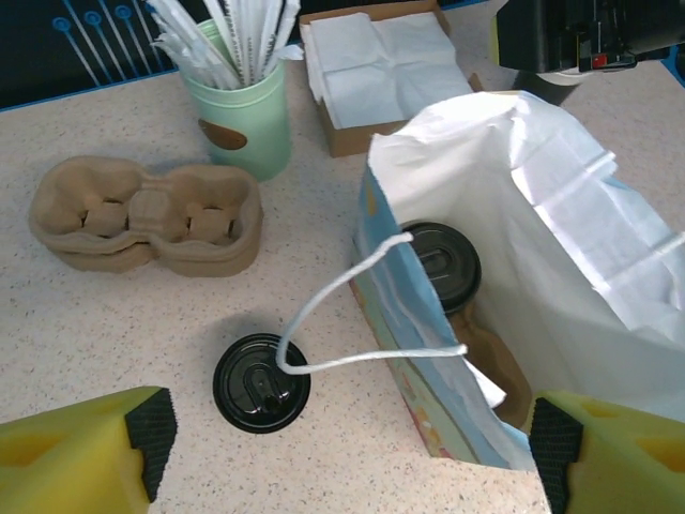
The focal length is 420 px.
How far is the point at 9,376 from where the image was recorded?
0.427 m

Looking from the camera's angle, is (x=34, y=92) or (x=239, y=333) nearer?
(x=239, y=333)

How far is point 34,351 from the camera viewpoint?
438mm

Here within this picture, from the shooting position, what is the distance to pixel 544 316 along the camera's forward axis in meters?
0.346

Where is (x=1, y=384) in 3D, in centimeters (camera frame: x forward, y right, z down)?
(42.3, -35.0, 13.2)

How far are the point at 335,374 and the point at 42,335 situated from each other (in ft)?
1.048

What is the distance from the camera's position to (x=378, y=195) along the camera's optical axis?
24.1 cm

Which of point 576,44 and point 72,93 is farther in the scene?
point 72,93

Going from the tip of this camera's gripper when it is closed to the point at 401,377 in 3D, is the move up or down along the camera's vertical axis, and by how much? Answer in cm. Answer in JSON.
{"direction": "down", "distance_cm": 8.3}

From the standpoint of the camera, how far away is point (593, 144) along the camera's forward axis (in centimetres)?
26.0

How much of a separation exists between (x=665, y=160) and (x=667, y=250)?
0.472 m

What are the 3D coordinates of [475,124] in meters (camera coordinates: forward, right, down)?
(0.288, 0.092, -0.091)

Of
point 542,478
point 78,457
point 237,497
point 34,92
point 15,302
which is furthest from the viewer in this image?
point 34,92

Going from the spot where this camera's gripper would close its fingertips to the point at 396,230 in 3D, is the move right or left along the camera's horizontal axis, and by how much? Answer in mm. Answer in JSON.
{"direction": "right", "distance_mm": 28}

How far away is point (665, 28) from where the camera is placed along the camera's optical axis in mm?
238

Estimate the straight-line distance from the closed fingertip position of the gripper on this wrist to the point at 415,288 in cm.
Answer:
13.6

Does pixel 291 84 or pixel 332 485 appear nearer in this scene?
pixel 332 485

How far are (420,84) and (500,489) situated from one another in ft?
1.604

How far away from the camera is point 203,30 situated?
42.6cm

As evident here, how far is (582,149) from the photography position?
10.39 inches

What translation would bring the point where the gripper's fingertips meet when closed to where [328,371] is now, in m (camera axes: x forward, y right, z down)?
(0.355, -0.017, 0.089)

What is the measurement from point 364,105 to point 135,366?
413 mm

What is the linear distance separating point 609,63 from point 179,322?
1.469ft

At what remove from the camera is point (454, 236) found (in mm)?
376

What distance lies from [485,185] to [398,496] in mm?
306

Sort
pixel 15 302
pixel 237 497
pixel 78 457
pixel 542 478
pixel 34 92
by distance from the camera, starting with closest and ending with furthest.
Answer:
pixel 78 457
pixel 542 478
pixel 237 497
pixel 15 302
pixel 34 92

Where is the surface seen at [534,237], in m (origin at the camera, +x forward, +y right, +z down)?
(0.313, 0.145, -0.014)
